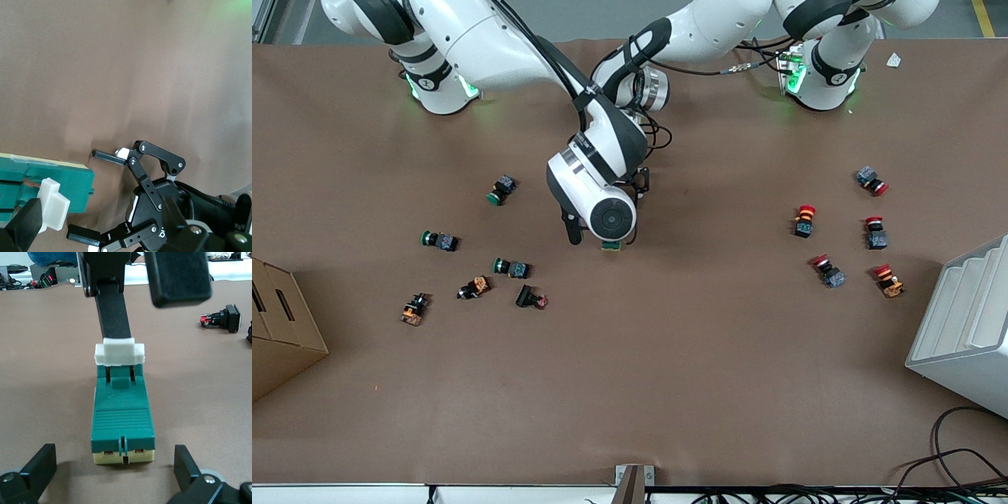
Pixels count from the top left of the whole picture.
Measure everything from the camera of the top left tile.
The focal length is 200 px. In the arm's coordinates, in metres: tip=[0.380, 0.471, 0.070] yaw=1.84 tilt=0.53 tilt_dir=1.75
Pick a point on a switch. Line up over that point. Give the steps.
Switch: at (15, 179)
Spot straight below the gripper: (81, 181)
Offset right in the picture ≈ -0.059 m
Offset up in the picture ≈ 0.023 m
Picture right, in the arm's axes = (cos(yaw), sin(yaw)) = (cos(1.84), sin(1.84)) = (-0.266, 0.964)
Picture up, in the arm's axes = (-sin(yaw), cos(yaw)) = (-0.964, -0.266)
Move = offset right × picture right + offset up × picture up = -0.059 × (-0.266, 0.964) + 0.023 × (-0.964, -0.266) = (-0.006, -0.063) m
Target = tip + move = (0.380, 0.471) + (-0.006, -0.063) = (0.374, 0.408) m
Length of the move = √((-0.006)² + (-0.063)²) = 0.063 m
Already lined up (within 0.02 m)? 0.063 ≥ 0.02, so no
